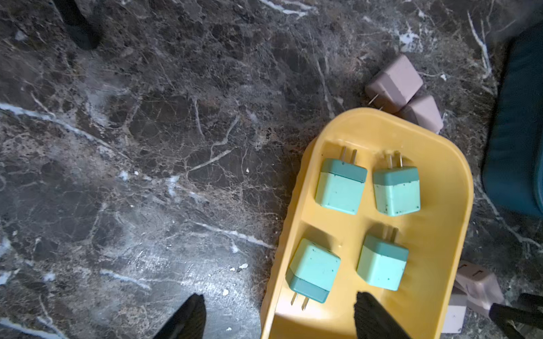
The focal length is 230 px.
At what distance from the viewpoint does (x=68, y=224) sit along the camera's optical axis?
0.209 meters

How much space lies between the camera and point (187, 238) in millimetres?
225

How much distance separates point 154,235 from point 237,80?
0.536ft

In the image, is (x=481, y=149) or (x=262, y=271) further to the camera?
(x=481, y=149)

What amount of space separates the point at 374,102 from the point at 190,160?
208 mm

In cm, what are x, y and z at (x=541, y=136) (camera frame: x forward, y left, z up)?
(22.1, -27.2, 3.1)

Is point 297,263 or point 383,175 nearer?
point 297,263

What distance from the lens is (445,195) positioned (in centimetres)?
22.7

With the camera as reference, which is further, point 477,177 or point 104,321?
point 477,177

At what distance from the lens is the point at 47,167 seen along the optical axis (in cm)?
20.6

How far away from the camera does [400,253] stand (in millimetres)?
239

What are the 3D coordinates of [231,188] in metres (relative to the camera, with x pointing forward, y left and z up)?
(0.232, 0.040, -0.018)

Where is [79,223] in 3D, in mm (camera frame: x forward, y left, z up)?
(210, 174, -46)

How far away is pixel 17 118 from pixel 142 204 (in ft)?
0.398

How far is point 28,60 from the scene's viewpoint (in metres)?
0.204

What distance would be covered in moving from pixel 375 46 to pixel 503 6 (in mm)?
197

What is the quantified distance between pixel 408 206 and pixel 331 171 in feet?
0.318

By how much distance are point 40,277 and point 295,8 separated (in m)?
0.341

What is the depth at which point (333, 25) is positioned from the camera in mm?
251

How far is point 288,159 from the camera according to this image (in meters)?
0.243

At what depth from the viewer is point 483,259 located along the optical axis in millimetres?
287
